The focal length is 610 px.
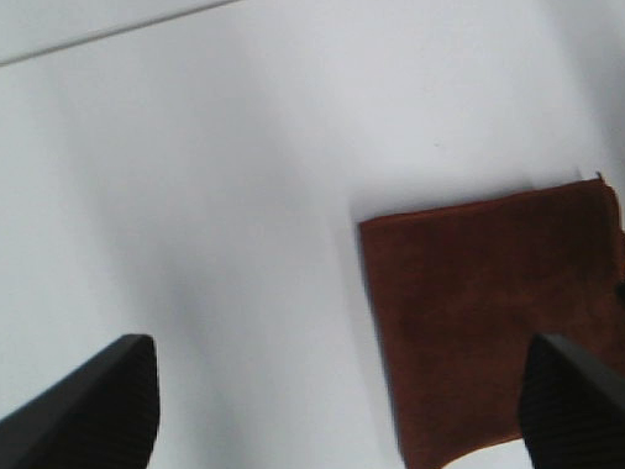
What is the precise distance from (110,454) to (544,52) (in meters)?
0.387

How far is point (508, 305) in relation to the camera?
372mm

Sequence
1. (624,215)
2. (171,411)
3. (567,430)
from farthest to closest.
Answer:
(624,215), (171,411), (567,430)

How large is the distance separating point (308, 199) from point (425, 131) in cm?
8.8

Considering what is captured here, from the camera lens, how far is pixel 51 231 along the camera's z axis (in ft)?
1.130

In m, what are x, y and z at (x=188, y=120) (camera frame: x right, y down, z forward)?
(-0.073, -0.067, 0.361)

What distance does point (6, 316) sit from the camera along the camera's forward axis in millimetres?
337

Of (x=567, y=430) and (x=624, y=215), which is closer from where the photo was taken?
(x=567, y=430)

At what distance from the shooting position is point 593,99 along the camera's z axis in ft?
1.319

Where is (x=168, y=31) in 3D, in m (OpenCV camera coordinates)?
(-0.085, -0.121, 0.365)

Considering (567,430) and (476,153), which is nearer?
(567,430)

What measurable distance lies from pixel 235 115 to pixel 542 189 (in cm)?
20.0

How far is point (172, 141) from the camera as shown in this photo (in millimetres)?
359

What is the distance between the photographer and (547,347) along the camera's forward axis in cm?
10.9

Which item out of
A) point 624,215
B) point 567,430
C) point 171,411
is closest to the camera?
point 567,430

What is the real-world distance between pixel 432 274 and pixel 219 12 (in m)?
0.205

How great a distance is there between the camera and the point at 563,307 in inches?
14.85

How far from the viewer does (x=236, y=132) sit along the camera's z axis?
365mm

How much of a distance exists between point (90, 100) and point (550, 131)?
28.5 cm

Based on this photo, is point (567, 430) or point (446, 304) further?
point (446, 304)

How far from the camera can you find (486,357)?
369 mm

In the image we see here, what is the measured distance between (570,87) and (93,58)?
11.87 inches

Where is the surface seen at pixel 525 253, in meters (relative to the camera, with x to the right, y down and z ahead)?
(0.132, 0.012, 0.374)
